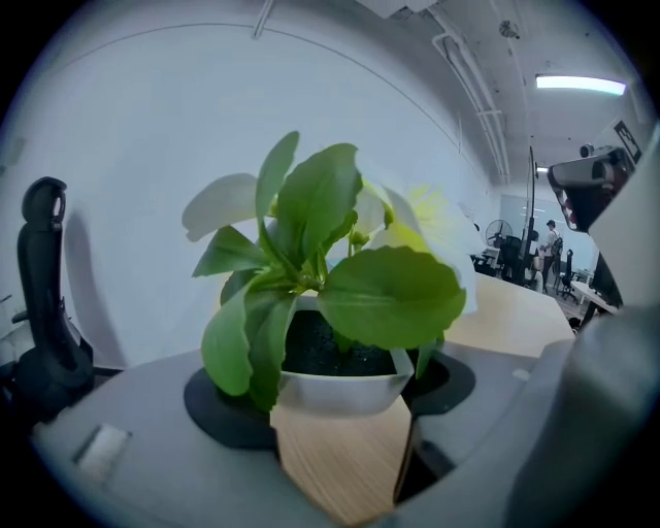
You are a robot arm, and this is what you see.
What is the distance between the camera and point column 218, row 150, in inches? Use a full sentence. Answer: Point column 218, row 150 appears at a camera distance of 18.5 inches.
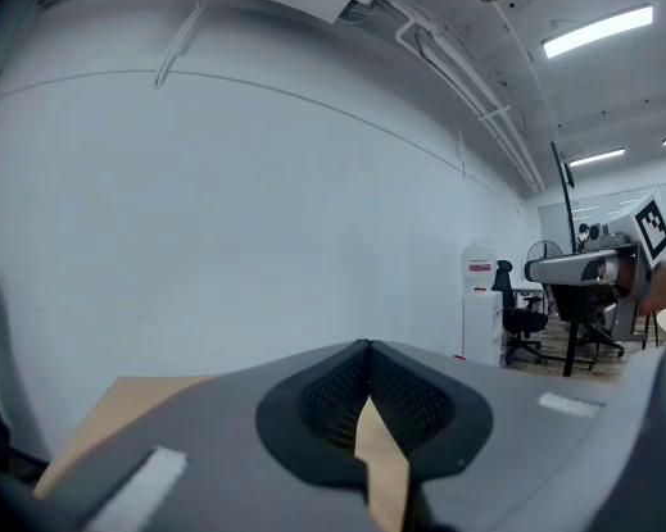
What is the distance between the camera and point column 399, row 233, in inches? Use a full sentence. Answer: Point column 399, row 233 appears at a camera distance of 45.1 inches.
